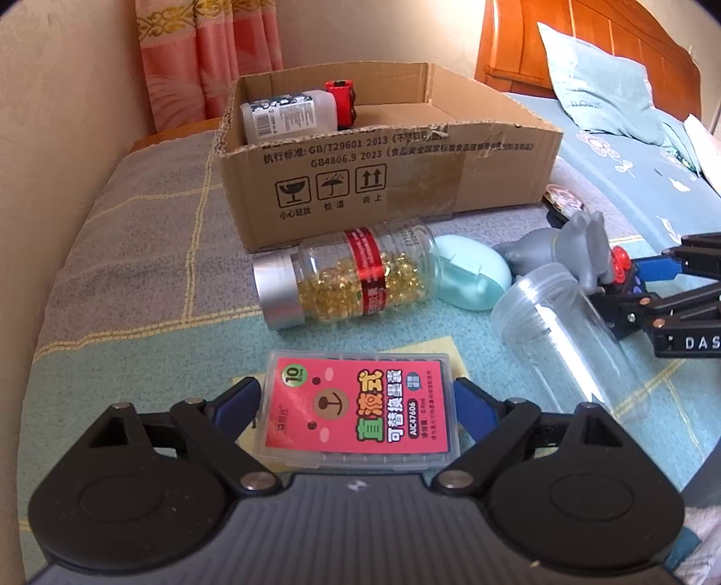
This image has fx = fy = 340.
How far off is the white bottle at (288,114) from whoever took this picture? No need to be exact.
10 inches
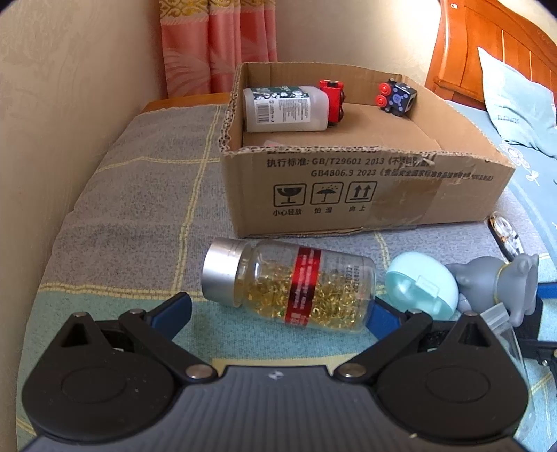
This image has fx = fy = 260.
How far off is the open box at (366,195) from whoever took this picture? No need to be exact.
6 inches
